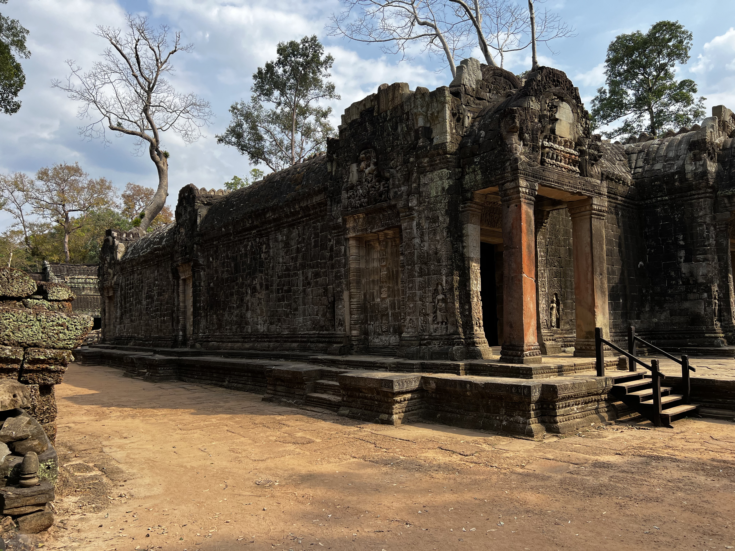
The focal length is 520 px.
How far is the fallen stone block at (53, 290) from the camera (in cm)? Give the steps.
Edge pixels: (36, 292), (75, 296)
Real span ≈ 36.2 cm
Span in the image = √((75 - 36)² + (296 - 292)²) = 39 px
Distance from the camera = focal length · real span / span in the image = 520 · 36.2 / 39 = 482.7 cm
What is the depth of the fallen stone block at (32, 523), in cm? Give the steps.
Edge pixels: (18, 528), (53, 518)
Real span ≈ 22.9 cm
Span in the image = √((53 - 18)² + (528 - 518)²) = 36 px
Distance from the camera = focal length · real span / span in the image = 520 · 22.9 / 36 = 330.8 cm
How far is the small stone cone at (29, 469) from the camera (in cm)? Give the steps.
Edge pixels: (29, 451), (29, 487)
Real span ≈ 23.9 cm
Span in the image = 487 - 451 = 36 px
Distance from the camera = focal length · real span / span in the image = 520 · 23.9 / 36 = 345.2 cm
